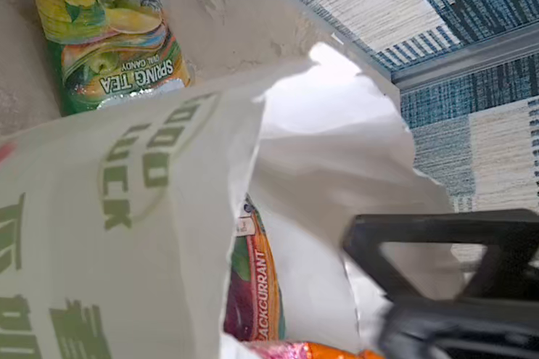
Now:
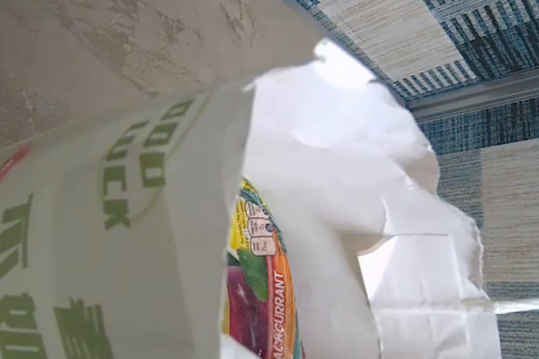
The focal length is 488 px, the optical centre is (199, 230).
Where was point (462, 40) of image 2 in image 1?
[442, 4]
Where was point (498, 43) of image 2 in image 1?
[479, 4]
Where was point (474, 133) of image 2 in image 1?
[462, 99]
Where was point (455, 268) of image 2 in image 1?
moved
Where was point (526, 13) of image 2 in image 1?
out of view
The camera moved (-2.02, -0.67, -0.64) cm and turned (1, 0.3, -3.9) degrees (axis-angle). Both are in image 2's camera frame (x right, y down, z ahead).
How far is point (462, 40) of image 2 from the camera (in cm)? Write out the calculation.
Same point in image 1: (442, 4)
Lens distortion: small, but non-square pixels can throw off triangulation
Estimated depth ≈ 71.7 cm
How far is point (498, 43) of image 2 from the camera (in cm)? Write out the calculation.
Same point in image 1: (479, 4)
Lens distortion: small, but non-square pixels can throw off triangulation
Estimated depth ≈ 72.1 cm
